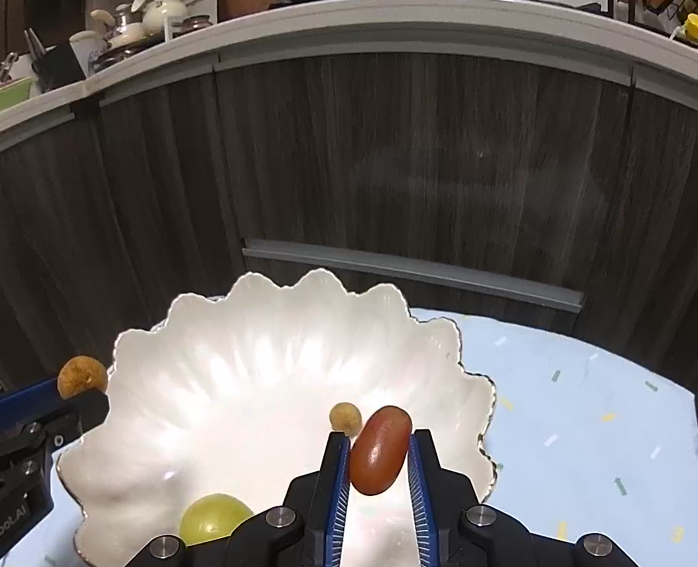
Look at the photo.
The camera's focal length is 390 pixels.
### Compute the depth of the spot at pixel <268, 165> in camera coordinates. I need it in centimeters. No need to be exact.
It's roughly 60cm from the lens.

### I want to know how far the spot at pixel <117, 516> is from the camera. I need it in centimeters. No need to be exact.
Looks like 18cm.

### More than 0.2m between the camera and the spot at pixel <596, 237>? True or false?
True.

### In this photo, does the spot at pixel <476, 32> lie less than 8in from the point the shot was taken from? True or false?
False.

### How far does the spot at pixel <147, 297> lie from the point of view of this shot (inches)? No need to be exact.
Close to 37in.

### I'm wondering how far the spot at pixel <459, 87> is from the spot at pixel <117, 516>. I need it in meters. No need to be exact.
It's about 0.54m.

